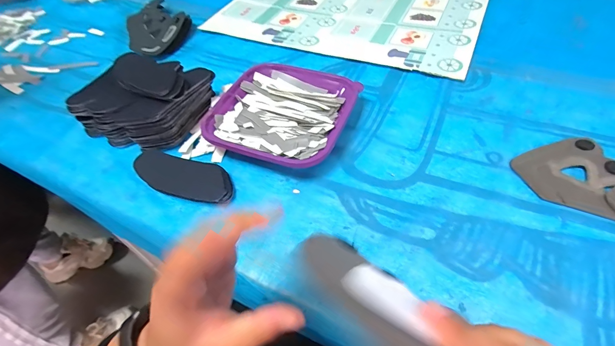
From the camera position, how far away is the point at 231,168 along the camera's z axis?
439 millimetres

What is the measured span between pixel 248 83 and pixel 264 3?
0.393 meters

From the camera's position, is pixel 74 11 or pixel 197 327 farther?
pixel 74 11

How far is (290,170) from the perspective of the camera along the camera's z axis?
430 millimetres

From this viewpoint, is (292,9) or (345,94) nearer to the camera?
(345,94)

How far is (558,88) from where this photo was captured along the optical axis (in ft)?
1.648

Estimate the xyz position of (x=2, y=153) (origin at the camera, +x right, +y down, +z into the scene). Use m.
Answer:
(-0.461, -0.029, 0.488)

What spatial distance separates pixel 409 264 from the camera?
1.095 ft

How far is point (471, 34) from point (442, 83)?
0.537 feet

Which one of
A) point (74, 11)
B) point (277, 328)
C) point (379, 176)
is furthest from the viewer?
point (74, 11)

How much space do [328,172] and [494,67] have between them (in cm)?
36.2

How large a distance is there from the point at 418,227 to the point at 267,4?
0.674m

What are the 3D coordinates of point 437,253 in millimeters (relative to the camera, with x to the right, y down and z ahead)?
(137, 85, 340)

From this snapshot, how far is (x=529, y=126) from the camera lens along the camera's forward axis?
1.476 ft

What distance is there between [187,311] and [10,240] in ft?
2.439

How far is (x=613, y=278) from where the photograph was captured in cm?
31.1

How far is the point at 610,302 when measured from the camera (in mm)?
298

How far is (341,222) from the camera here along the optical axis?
1.228 feet

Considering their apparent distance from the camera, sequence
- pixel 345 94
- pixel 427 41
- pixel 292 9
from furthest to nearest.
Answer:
1. pixel 292 9
2. pixel 427 41
3. pixel 345 94

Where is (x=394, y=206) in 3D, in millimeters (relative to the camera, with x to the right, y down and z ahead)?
(104, 40, 385)

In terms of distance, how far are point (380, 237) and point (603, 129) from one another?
0.360m

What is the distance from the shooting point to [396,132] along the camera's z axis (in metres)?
0.466
